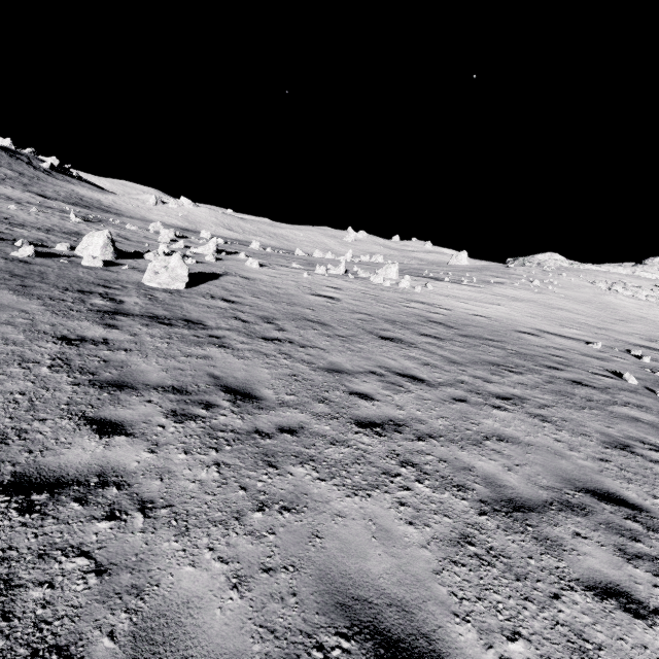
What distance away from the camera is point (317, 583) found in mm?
2752

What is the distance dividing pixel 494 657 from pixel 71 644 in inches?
116

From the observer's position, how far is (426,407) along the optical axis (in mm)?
6473

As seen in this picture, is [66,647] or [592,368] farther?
[592,368]

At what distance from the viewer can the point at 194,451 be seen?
3996 mm

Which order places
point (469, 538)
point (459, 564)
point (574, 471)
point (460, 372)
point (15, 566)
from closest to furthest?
point (15, 566) → point (459, 564) → point (469, 538) → point (574, 471) → point (460, 372)

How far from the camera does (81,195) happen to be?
69438mm

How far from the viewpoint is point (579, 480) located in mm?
5008

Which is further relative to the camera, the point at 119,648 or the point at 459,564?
the point at 459,564

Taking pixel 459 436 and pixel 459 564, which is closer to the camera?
pixel 459 564

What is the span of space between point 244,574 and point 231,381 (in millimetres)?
3598

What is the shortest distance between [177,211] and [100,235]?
241 feet

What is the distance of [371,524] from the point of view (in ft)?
11.3

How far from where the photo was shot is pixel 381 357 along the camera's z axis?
29.2ft

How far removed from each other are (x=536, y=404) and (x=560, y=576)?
5182 mm

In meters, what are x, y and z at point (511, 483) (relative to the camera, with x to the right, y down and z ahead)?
(2.54, 2.15, 4.61)

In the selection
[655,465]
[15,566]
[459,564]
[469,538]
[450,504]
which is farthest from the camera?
[655,465]

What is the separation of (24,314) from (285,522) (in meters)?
7.54

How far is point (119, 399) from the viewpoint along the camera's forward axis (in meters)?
4.75

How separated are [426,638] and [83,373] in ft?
18.5

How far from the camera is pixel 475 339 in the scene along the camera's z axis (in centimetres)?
1296

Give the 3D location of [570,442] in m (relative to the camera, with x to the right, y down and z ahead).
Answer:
(4.53, 2.12, 6.19)

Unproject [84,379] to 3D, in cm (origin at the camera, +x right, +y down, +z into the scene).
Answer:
(-376, 77, 507)
